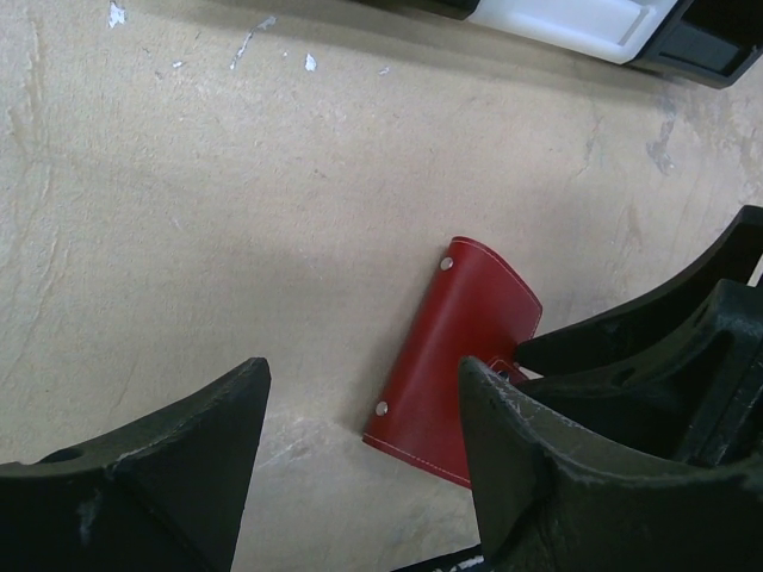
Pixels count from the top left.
Operator: Along the gripper's forward direction, how far do the fingertips have left to the small red folding card holder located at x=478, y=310?
Robot: Around 5.9 centimeters forward.
Operator: Lateral shift needed to align the end effector with the small red folding card holder?
Robot: Probably 5.2 centimeters to the right.
